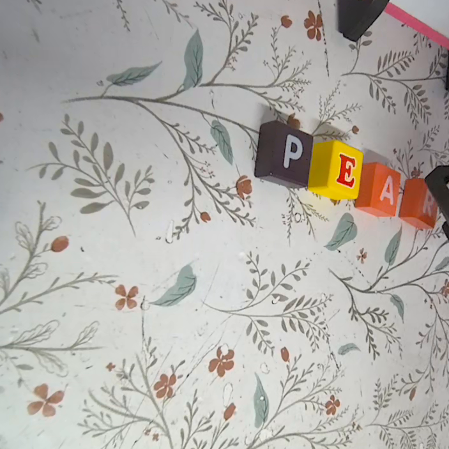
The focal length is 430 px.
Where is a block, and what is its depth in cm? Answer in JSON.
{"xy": [385, 195], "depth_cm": 30.2}
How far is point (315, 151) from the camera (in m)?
0.269
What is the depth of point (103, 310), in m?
0.204
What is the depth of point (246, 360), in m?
0.259
